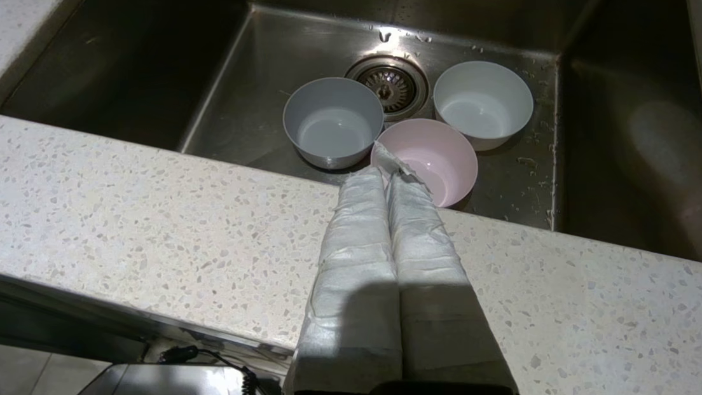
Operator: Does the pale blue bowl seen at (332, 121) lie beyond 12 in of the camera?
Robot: yes
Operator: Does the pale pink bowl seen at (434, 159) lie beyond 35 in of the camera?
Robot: no
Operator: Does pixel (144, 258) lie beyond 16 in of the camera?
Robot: no
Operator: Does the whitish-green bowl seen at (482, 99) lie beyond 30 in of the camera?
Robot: no
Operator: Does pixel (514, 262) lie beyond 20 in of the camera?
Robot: no
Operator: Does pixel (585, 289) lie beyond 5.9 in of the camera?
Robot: yes
